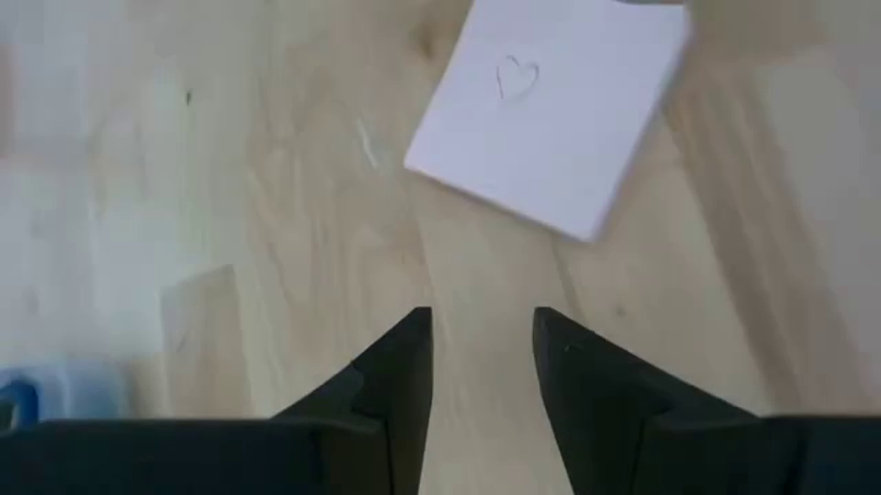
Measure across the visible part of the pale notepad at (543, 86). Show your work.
Real span ~ 7.2 cm
Edges: (457, 48), (643, 130)
Apparent span = sqrt((643 - 457)**2 + (130 - 48)**2) = 203 px
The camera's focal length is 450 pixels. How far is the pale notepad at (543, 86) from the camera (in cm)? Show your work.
Distance = focal length * real span / apparent span = 450 * 7.2 / 203 = 16.0 cm
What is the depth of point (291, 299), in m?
0.189
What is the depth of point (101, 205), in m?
0.241
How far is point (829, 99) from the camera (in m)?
0.129
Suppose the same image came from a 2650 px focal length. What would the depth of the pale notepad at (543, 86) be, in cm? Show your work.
Distance = focal length * real span / apparent span = 2650 * 7.2 / 203 = 94.0 cm
